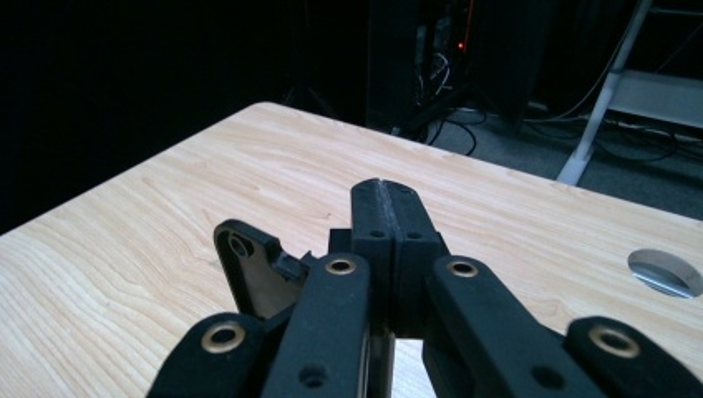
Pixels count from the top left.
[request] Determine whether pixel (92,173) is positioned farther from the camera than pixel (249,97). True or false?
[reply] False.
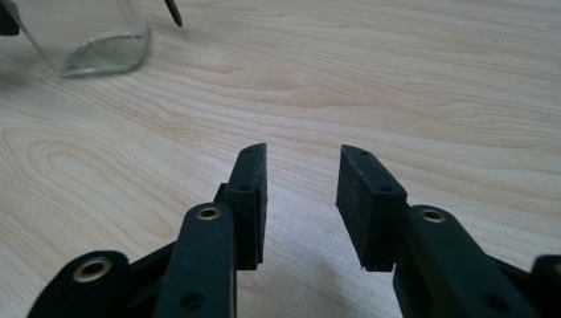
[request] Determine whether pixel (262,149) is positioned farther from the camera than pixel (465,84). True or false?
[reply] False.
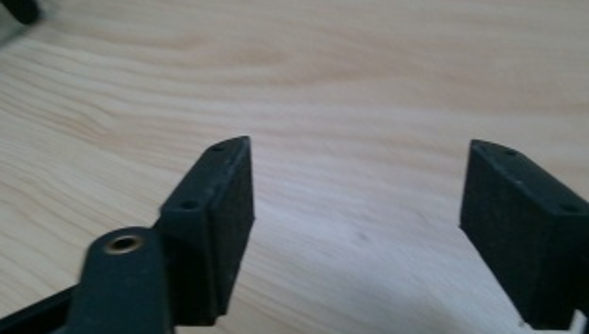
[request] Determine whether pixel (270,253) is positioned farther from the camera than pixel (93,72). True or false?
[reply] False.
